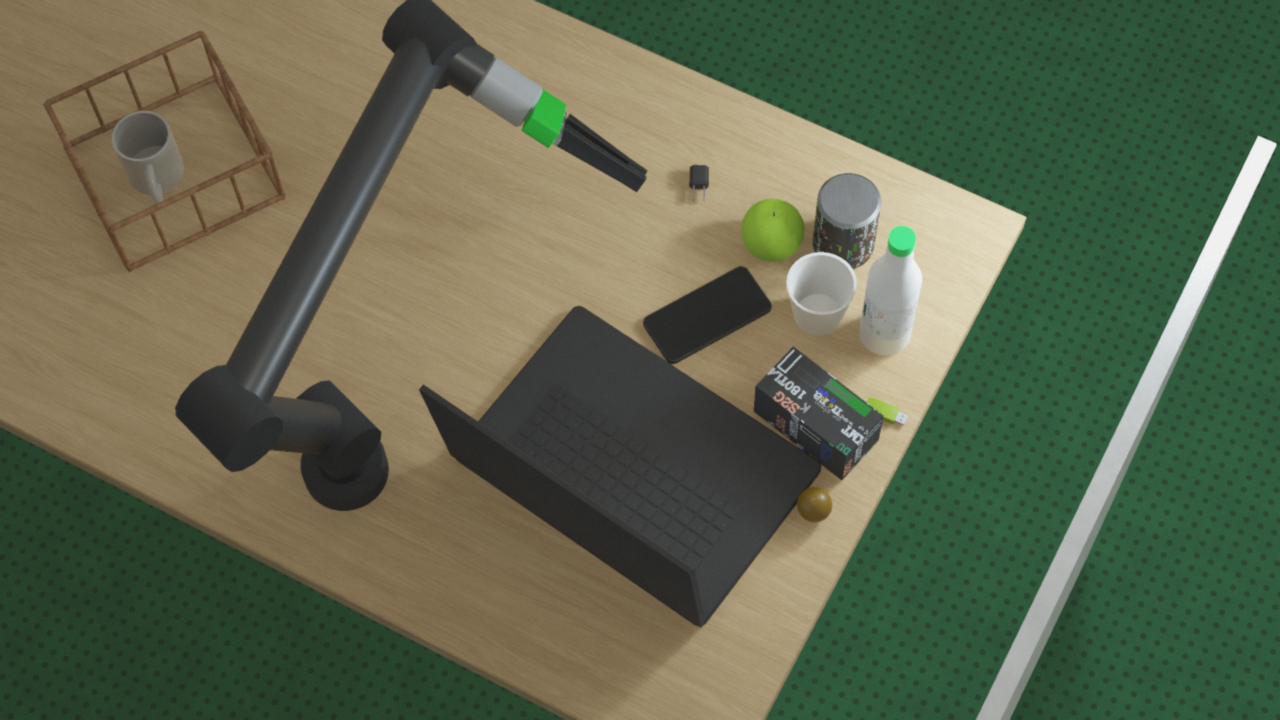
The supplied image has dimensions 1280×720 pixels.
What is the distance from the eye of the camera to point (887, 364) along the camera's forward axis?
103.61 inches

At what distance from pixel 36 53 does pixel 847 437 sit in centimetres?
114.1

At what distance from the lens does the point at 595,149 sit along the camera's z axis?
2.59m

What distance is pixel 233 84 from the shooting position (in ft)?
8.82

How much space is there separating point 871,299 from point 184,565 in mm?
1423

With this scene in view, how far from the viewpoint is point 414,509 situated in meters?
2.56

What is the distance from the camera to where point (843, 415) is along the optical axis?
2527 millimetres

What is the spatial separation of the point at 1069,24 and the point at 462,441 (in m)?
1.85

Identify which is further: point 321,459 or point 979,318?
point 979,318

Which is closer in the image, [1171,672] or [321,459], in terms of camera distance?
[321,459]

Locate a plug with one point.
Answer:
(699, 178)

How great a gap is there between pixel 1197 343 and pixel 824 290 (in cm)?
120.0

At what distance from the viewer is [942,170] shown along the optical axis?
3793 millimetres

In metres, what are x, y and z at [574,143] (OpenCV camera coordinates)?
(-0.075, -0.248, 2.588)

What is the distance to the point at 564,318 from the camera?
8.702 ft

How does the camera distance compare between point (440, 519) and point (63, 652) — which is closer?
point (440, 519)

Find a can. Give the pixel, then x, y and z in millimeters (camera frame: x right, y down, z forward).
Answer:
(847,218), at (238, -162, 2591)

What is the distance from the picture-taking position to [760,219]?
2641 mm

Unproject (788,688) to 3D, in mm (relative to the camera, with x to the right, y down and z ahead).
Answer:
(224, 495, 3408)
